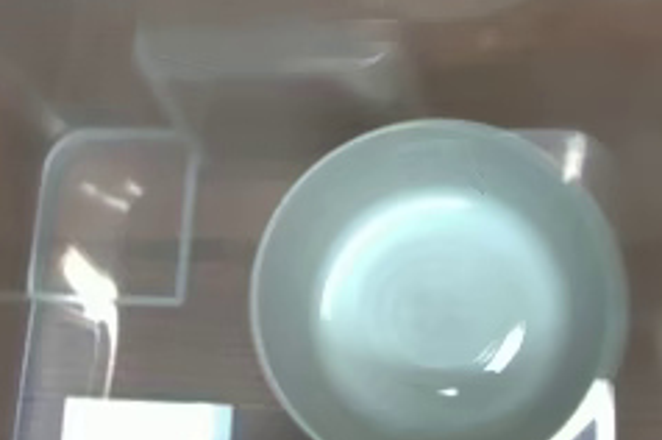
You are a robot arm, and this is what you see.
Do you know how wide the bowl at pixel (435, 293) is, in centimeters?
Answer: 12.1 centimeters.
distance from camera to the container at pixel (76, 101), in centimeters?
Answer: 36.7 centimeters.
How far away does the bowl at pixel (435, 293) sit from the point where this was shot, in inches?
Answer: 12.7 inches.
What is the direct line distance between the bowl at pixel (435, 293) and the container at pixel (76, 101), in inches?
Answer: 6.4 inches.
